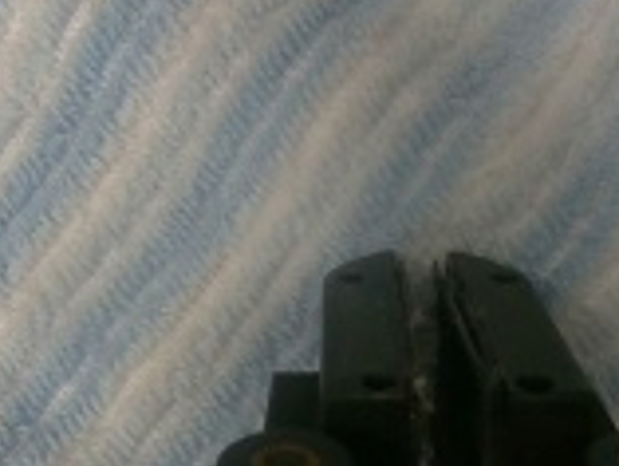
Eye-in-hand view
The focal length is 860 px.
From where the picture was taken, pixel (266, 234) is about 11.5 cm away.
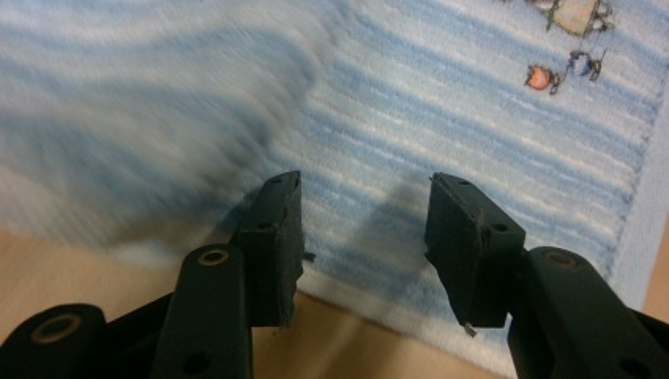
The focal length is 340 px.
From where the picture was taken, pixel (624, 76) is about 12.7 cm away.
